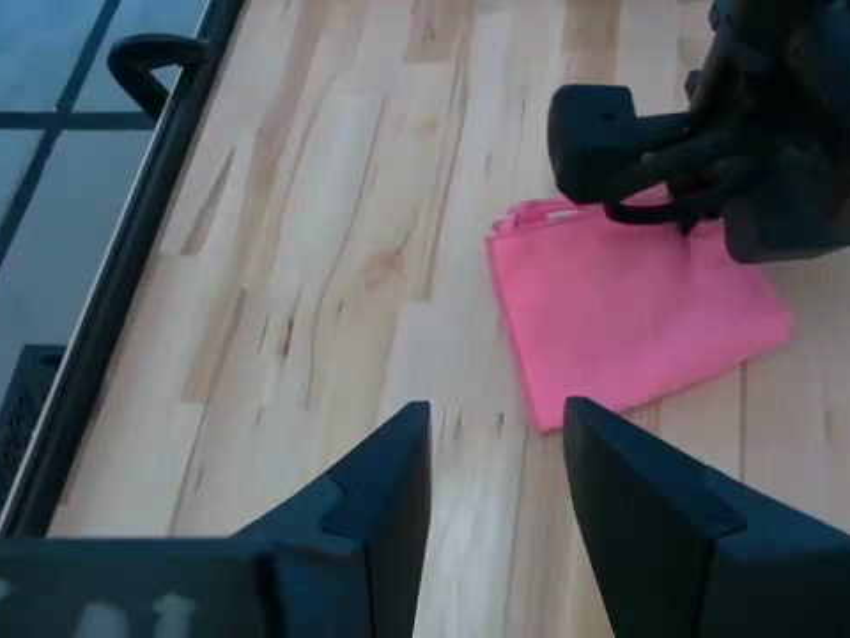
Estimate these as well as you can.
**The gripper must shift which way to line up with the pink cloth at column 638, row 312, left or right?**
right

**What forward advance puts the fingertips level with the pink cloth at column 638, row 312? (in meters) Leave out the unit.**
0.240

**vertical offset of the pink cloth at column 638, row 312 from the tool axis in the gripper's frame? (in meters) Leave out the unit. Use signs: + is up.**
-0.058

